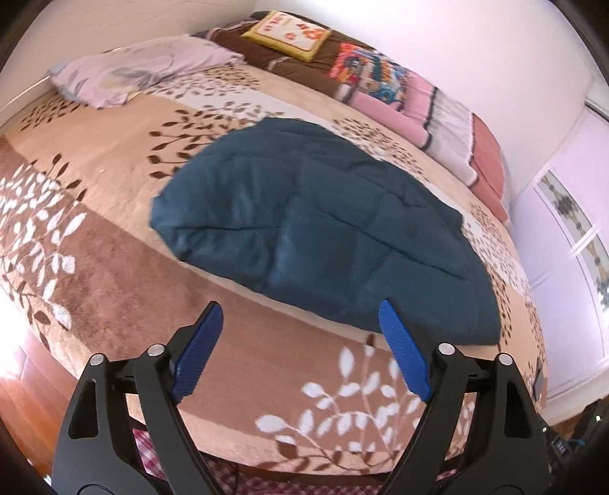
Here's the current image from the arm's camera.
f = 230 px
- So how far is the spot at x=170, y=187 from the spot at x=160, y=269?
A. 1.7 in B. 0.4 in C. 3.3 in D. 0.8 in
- C. 3.3 in
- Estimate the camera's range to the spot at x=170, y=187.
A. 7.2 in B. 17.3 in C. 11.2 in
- A. 7.2 in
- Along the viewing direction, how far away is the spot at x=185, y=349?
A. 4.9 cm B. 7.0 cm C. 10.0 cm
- B. 7.0 cm
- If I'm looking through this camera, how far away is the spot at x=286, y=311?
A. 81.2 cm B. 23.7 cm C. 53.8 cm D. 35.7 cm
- B. 23.7 cm
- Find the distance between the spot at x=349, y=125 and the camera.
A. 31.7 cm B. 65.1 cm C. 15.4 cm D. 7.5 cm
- B. 65.1 cm
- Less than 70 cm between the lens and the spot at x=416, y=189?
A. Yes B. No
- A. Yes
